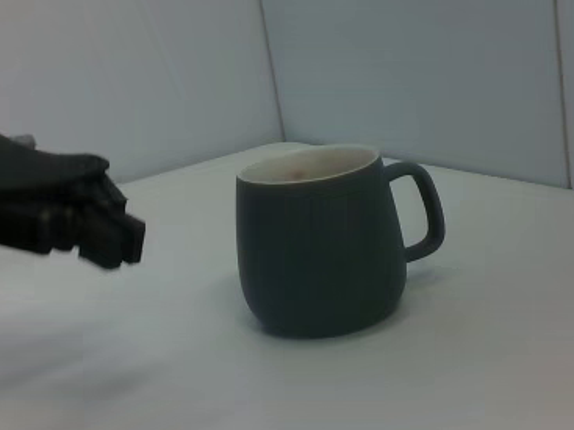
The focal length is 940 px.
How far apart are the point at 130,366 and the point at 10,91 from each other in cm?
46.3

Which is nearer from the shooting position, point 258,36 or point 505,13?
point 505,13

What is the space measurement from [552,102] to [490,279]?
0.638 feet

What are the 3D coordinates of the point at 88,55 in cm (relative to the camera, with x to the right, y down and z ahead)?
(-19.4, -15.6, 92.3)

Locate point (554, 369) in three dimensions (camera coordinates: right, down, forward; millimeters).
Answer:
(122, 71, 437)

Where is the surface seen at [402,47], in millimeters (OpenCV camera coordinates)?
(101, -146, 818)

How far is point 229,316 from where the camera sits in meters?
0.556

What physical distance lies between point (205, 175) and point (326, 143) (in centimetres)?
13.1

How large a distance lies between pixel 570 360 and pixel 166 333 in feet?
0.738

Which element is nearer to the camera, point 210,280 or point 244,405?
point 244,405

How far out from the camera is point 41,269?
27.45 inches

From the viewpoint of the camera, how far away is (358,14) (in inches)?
33.86

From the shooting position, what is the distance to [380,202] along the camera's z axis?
51.4cm

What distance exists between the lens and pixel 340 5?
0.883 metres

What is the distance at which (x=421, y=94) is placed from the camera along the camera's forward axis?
811mm

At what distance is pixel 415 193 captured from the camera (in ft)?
2.448

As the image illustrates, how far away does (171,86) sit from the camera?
0.970 metres

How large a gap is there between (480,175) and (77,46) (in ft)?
1.352

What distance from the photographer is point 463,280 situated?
21.91 inches

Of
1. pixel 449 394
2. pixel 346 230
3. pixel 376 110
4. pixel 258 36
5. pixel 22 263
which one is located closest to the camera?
pixel 449 394

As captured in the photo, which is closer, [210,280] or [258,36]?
[210,280]

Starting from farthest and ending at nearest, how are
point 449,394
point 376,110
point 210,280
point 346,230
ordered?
point 376,110, point 210,280, point 346,230, point 449,394

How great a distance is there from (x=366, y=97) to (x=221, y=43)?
0.194 meters
